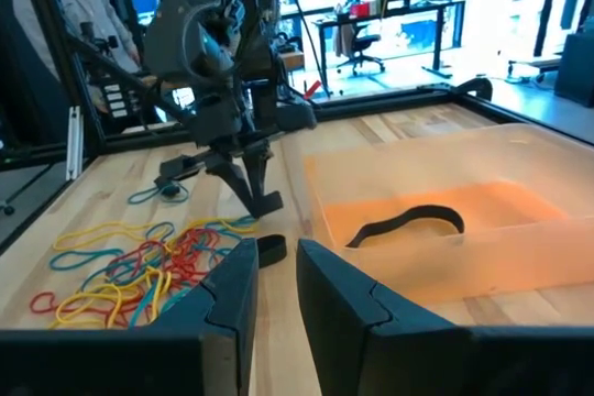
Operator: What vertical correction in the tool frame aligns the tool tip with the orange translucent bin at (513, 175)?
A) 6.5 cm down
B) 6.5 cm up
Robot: A) 6.5 cm down
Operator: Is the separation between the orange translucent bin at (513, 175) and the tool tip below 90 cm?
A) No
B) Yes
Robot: B) Yes
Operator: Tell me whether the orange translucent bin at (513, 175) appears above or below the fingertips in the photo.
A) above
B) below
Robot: A) above
